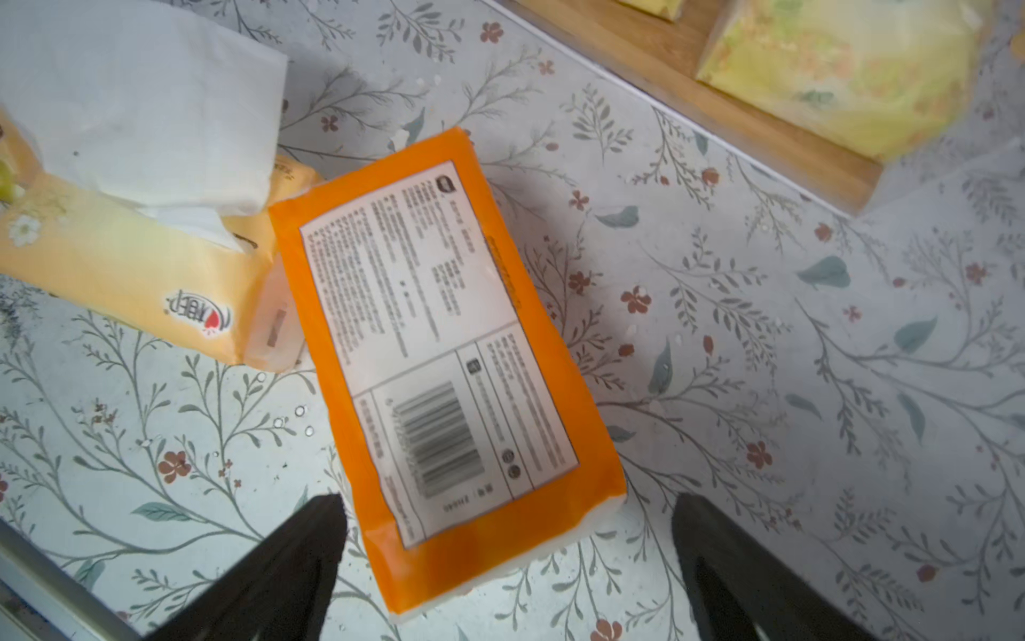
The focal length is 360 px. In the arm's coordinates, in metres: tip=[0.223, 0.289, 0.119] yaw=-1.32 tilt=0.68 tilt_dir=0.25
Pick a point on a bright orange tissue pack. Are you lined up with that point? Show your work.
Bright orange tissue pack: at (478, 452)
Spot straight below the gripper: (509, 489)
Error right in the image ≈ -0.012 m
Error up in the image ≈ 0.011 m
Image right, in the arm's axes = (cos(yaw), sin(yaw)) = (cos(-1.32), sin(-1.32)) = (0.248, -0.969)
Image up, in the arm's axes = (-sin(yaw), cos(yaw)) = (0.969, 0.248)
Move = error right × image right + error up × image up = -0.012 × (0.248, -0.969) + 0.011 × (0.969, 0.248) = (0.008, 0.014) m
Goal = tip + move = (0.223, 0.289) + (0.008, 0.014) = (0.231, 0.303) m
Distance to move = √(0.008² + 0.014²) = 0.016 m
Lined up (within 0.02 m)? 0.016 < 0.02, so yes
